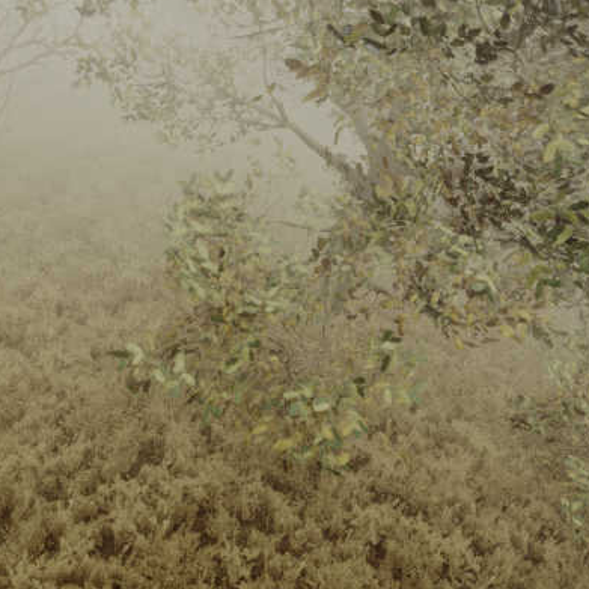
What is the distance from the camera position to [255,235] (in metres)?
5.61

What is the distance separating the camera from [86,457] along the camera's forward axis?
6.60 metres

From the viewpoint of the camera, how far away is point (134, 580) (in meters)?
5.28

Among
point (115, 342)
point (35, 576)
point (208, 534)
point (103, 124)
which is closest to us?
point (35, 576)

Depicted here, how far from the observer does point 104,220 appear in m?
11.8

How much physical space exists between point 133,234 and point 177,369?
6.15 meters

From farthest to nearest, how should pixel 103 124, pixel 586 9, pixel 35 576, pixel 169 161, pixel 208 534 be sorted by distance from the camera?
pixel 103 124 → pixel 169 161 → pixel 208 534 → pixel 35 576 → pixel 586 9

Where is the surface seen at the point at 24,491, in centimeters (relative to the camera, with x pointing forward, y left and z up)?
(569, 280, -203)

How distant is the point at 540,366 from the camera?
33.1 ft

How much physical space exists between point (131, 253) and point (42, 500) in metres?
5.46

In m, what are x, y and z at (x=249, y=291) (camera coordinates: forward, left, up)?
(5.07, 0.44, 0.06)

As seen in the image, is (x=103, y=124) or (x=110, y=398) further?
(x=103, y=124)

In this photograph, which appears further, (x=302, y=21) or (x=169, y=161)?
(x=169, y=161)

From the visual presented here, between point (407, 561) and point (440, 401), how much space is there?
322cm

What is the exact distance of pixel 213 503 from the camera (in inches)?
250

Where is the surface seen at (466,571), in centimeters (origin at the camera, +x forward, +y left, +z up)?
(623, -217, -340)

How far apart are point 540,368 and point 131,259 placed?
8.91 metres

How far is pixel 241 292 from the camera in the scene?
505cm

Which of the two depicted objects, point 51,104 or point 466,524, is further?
point 51,104

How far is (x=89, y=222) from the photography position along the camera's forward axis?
39.4 feet

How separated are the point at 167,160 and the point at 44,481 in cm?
1213

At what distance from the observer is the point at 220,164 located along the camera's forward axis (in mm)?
17920

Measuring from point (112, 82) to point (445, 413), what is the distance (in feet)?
25.8
